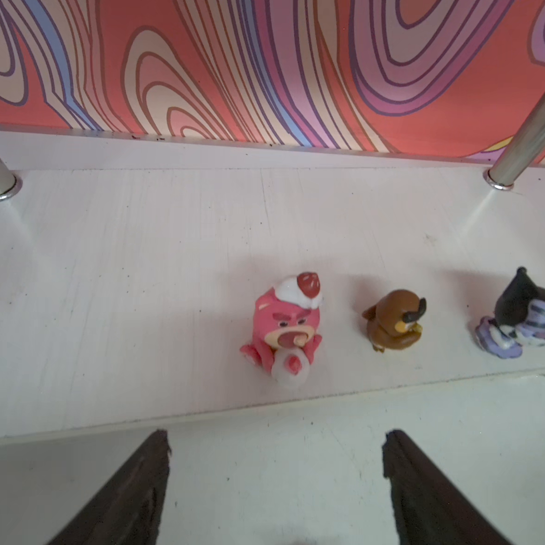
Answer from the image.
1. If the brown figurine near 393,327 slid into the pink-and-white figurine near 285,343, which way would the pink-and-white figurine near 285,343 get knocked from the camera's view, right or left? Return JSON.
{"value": "left"}
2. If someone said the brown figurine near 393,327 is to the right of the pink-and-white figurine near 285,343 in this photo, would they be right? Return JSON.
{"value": "yes"}
